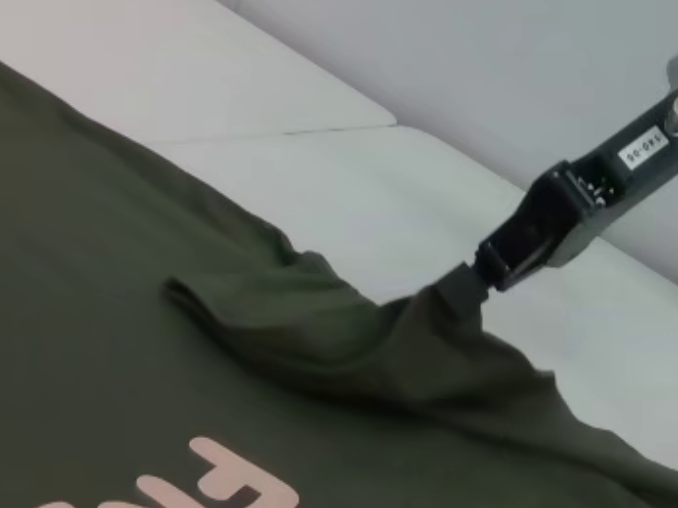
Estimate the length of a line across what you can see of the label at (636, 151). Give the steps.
Real size ≈ 2.2 cm
Edge pixels: (623, 162), (662, 133)
Size in the image = √((662 - 623)² + (162 - 133)²) = 49 px
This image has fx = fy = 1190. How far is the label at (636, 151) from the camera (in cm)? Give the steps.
Distance = focal length · real size / size in the image = 1190 · 2.2 / 49 = 53.4 cm
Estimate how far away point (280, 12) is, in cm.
102.6
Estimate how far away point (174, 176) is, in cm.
64.0
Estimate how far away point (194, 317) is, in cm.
52.4
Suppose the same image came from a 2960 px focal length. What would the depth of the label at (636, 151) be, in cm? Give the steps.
Distance = focal length · real size / size in the image = 2960 · 2.2 / 49 = 132.9 cm
